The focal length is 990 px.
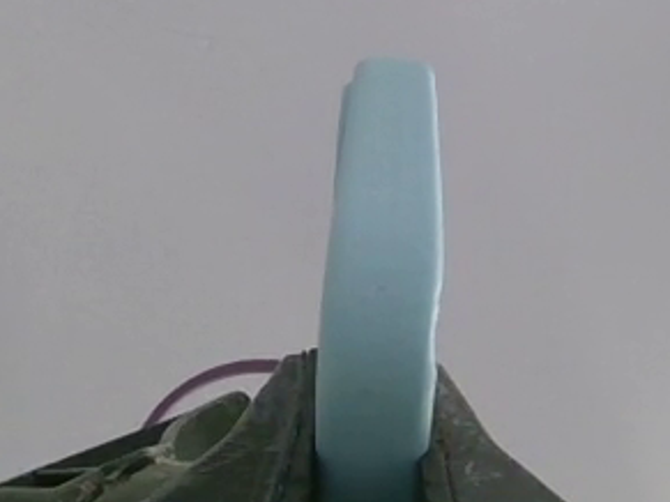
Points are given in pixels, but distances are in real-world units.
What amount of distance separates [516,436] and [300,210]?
0.282m

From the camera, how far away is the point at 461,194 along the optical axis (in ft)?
2.958

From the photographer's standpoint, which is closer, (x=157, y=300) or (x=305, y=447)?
(x=305, y=447)

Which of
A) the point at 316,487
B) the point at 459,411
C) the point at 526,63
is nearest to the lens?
the point at 316,487

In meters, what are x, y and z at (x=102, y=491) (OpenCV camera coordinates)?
(-0.055, 0.058, 0.240)

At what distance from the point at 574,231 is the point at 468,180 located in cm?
11.1

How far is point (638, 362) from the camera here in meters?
0.912

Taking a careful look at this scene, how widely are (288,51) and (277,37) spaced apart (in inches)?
0.63

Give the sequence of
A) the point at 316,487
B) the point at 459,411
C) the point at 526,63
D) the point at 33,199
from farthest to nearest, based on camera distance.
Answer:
the point at 526,63 > the point at 33,199 > the point at 459,411 > the point at 316,487

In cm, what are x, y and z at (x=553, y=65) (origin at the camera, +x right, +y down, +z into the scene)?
(20.7, -17.5, 92.6)

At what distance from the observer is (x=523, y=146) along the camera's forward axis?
3.001 ft

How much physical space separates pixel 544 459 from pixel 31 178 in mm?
514

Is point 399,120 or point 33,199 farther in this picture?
point 33,199

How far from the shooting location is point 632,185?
926mm

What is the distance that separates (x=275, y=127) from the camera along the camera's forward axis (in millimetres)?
883

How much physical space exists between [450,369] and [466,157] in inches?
7.62

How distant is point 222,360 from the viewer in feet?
2.820

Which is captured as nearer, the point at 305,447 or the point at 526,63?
the point at 305,447

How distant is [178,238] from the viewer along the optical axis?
862 mm

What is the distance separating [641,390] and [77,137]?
556 mm

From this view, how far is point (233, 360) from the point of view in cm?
86.2

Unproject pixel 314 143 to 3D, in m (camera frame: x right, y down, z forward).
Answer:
(-0.017, -0.096, 0.887)

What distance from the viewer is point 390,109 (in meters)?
0.117
